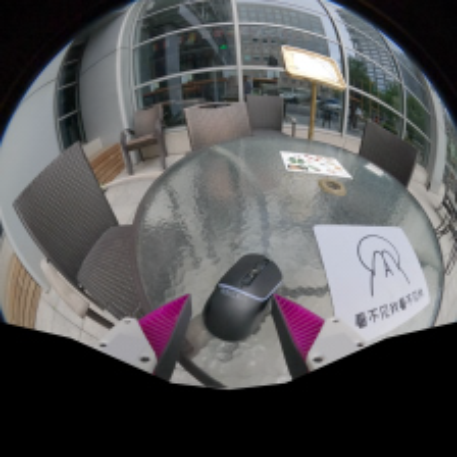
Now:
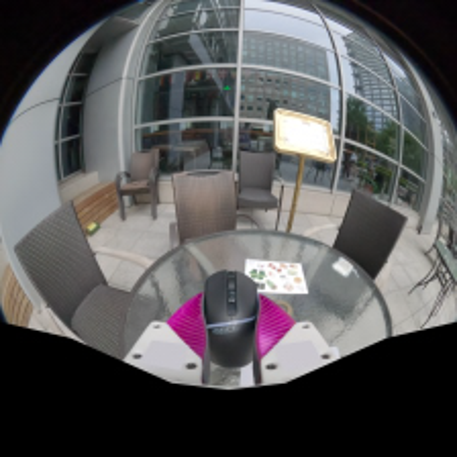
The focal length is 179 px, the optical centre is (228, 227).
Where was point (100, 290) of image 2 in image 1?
[111, 232]
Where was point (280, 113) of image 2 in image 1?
[286, 48]
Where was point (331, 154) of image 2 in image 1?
[340, 82]
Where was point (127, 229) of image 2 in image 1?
[136, 182]
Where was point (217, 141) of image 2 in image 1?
[221, 89]
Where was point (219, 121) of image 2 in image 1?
[220, 70]
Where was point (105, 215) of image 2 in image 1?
[111, 176]
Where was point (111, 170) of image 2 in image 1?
[114, 132]
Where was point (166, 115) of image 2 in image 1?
[166, 72]
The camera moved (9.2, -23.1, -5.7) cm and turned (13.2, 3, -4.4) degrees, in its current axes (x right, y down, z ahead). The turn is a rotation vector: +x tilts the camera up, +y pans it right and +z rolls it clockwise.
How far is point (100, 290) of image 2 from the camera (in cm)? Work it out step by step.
Same point in image 1: (111, 232)
Lens distortion: too large to triangulate
Estimated depth: about 83.4 cm
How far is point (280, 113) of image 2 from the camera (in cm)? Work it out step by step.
Same point in image 1: (286, 48)
Lens distortion: too large to triangulate
Estimated depth: about 96.9 cm
